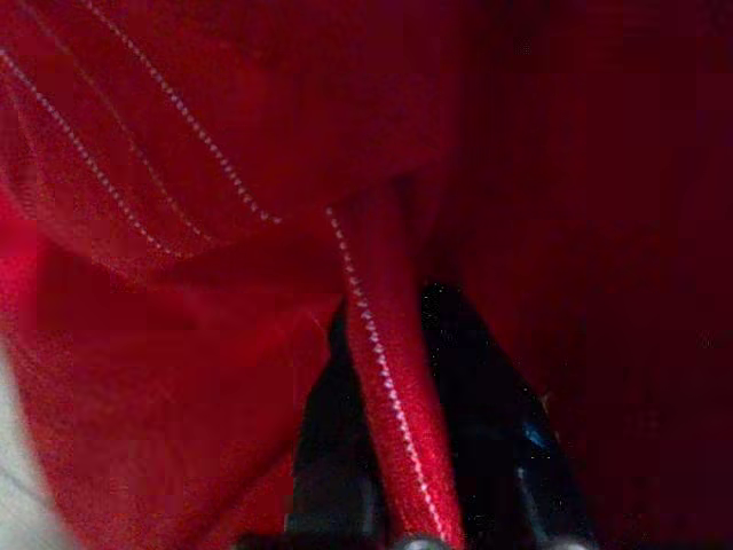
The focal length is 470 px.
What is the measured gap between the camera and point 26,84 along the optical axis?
0.238 feet

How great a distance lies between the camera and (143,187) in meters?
0.071

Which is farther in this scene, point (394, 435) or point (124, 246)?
point (124, 246)

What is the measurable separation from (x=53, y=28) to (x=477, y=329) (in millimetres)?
74

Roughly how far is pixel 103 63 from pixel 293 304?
5.1cm

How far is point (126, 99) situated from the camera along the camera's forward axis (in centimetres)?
6.6

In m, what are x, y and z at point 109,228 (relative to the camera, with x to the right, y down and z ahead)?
(-0.045, -0.008, 0.079)

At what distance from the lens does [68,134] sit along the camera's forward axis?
0.241 ft

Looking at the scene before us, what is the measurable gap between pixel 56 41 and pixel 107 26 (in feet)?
0.034

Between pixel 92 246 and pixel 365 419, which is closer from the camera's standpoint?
pixel 365 419

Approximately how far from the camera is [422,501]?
53 mm

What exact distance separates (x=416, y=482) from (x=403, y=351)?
0.049 ft

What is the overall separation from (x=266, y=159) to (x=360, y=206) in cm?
1.4

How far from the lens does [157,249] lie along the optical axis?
0.077 metres

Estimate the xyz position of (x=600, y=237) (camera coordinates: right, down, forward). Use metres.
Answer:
(0.037, -0.006, 0.076)

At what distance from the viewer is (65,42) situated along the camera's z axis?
67 mm

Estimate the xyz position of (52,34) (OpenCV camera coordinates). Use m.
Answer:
(-0.046, -0.035, 0.067)

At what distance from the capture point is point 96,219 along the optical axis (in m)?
0.079

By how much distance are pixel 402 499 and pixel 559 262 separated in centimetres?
4.7

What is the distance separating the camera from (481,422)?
0.056 metres

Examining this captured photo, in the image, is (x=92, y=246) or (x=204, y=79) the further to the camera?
(x=92, y=246)
